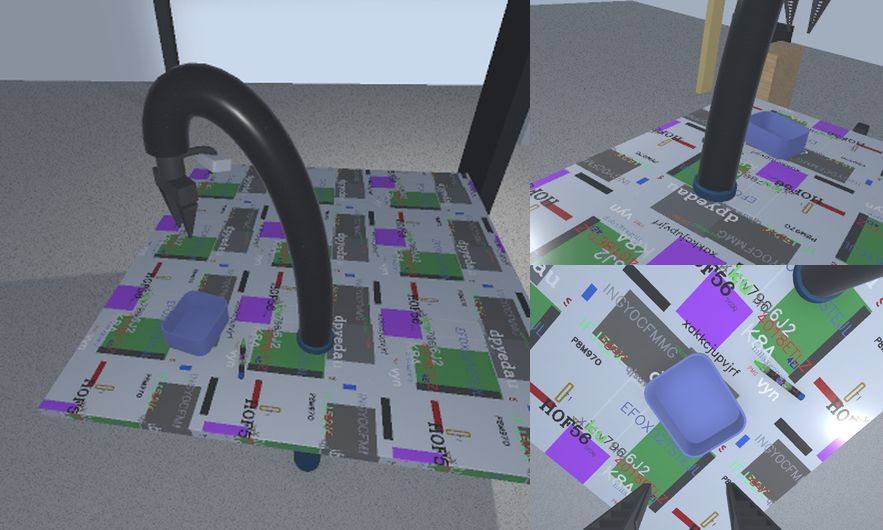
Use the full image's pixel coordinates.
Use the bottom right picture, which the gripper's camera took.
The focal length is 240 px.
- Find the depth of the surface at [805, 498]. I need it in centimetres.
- about 116.9 cm
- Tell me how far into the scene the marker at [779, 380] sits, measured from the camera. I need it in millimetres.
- about 410 mm
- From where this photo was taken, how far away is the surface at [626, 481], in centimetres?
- about 46.2 cm
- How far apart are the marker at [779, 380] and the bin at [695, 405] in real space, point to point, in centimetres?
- about 15.5 cm
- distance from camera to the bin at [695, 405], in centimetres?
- about 42.9 cm
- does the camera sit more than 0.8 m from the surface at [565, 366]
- no
